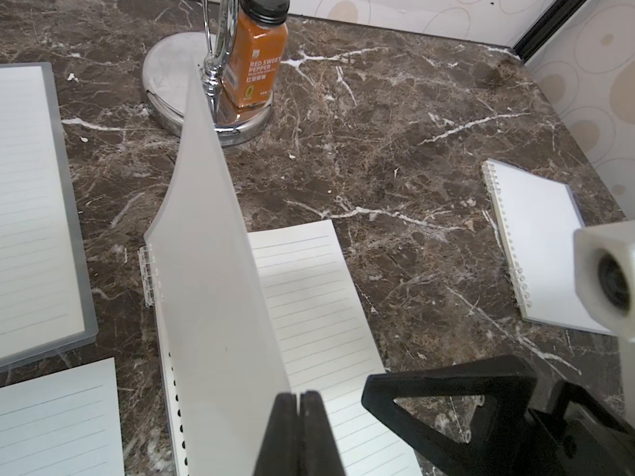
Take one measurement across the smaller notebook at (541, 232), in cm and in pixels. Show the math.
Actual size ≈ 20.7 cm
Endpoints: (525, 171), (566, 327)
Apparent size = √((566 − 525)² + (327 − 171)²) = 161 px
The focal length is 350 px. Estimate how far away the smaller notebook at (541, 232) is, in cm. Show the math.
Depth = focal length × actual size / apparent size = 350 × 20.7 / 161 = 45.0 cm
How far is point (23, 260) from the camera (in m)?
0.264
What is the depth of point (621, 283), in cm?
11.6
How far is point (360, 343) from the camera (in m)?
0.316
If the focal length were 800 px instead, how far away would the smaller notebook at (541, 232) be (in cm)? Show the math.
Depth = focal length × actual size / apparent size = 800 × 20.7 / 161 = 102.9 cm
